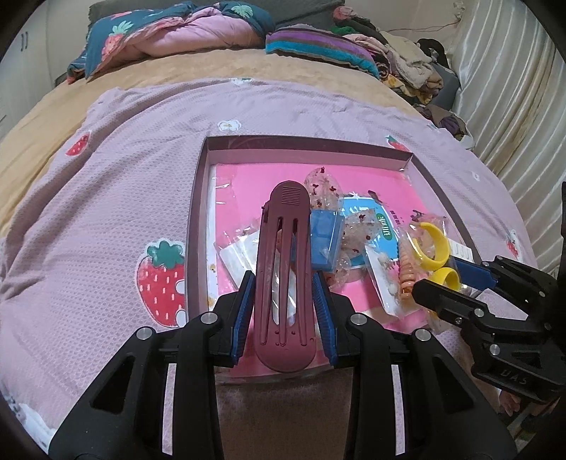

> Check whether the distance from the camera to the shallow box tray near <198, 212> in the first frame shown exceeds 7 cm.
Yep.
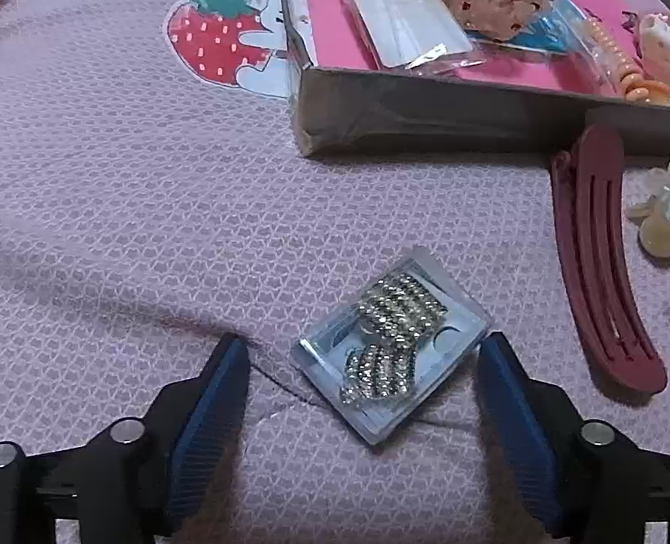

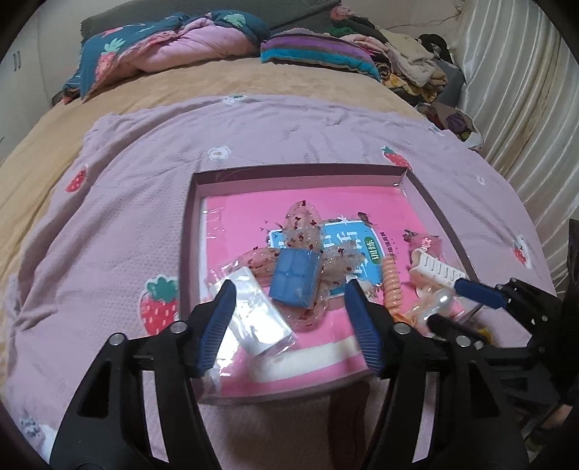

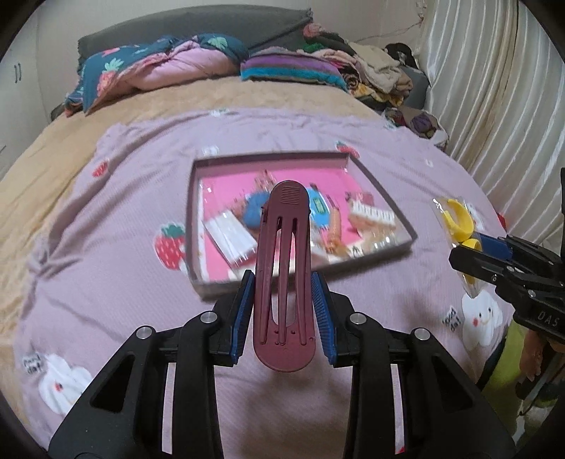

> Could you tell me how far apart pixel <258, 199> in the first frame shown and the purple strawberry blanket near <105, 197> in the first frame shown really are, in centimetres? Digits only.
16.9
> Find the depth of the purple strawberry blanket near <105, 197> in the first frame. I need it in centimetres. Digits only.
17.4
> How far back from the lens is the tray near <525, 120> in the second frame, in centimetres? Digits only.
15.2
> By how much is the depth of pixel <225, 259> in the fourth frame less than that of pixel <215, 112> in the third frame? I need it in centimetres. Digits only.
12.6
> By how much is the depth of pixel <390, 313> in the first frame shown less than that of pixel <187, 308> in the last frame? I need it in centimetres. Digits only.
7.0
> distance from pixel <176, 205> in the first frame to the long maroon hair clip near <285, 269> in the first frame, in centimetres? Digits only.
13.6
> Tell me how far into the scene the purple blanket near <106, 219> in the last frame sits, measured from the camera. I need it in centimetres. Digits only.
25.9
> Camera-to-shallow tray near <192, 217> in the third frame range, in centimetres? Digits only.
21.5
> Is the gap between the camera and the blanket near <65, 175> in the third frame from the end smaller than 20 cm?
Yep.
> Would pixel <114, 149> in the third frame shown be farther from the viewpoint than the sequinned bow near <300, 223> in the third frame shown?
Yep.
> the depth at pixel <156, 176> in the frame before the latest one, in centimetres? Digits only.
25.6
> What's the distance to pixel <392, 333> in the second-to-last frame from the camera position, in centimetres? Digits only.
7.3
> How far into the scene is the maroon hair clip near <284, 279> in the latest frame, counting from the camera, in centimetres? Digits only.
11.6
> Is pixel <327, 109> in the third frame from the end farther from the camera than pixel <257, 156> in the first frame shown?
Nope.
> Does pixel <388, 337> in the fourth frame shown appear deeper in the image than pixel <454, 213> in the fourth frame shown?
Nope.
